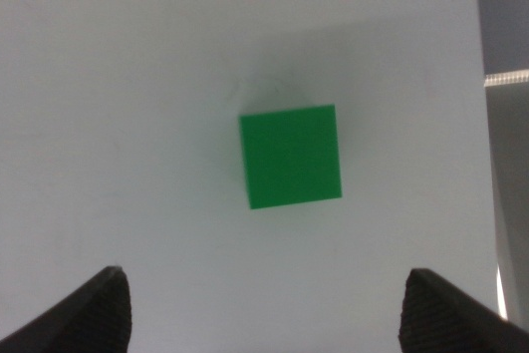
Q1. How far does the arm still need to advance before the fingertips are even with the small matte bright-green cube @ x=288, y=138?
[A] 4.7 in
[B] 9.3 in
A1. [A] 4.7 in

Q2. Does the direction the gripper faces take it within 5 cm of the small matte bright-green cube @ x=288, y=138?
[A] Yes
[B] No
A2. [A] Yes

